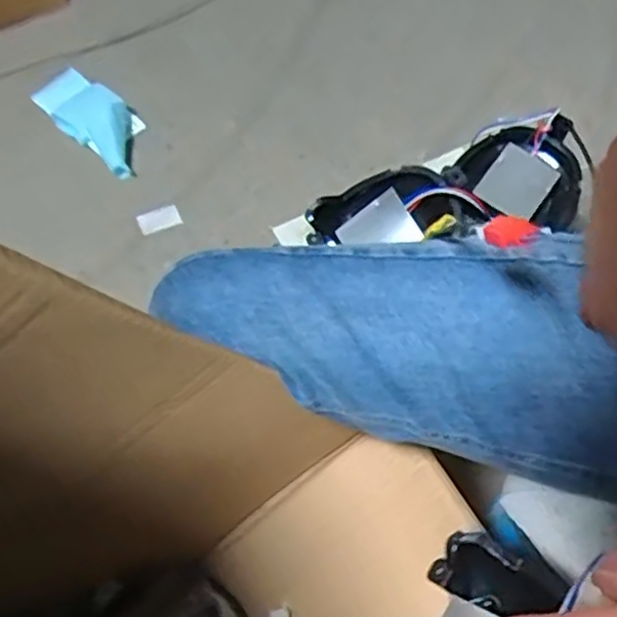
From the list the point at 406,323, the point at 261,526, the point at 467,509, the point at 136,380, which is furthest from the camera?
the point at 261,526

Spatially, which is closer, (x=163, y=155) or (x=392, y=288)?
(x=392, y=288)

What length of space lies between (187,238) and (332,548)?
51.2 cm

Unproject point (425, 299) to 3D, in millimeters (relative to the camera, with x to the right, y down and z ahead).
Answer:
(69, -5, 413)

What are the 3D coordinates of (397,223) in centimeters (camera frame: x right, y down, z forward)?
(8.8, -8.2, 70.0)

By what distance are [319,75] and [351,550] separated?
95.9cm

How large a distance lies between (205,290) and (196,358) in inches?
2.71

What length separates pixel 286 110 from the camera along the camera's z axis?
1.243m

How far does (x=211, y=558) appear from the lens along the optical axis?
21.48 inches

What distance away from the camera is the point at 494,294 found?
0.410 m

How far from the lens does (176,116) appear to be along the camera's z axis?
3.994 ft

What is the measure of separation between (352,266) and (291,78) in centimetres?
90.1

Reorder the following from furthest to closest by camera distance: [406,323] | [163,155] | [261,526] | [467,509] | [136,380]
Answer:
[163,155] > [261,526] > [467,509] > [406,323] > [136,380]

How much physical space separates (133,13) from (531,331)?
3.220 ft

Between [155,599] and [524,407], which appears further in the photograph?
[155,599]

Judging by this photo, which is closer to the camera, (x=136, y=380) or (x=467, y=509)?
(x=136, y=380)

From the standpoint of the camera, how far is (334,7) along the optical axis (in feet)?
4.696

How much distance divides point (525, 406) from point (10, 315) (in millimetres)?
271

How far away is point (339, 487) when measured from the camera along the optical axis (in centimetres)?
54.4

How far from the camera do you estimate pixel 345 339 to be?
406mm

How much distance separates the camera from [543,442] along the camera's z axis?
0.397 m

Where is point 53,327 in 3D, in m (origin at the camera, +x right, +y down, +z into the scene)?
(-0.110, 0.009, 0.316)

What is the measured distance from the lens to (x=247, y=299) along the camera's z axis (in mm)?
417
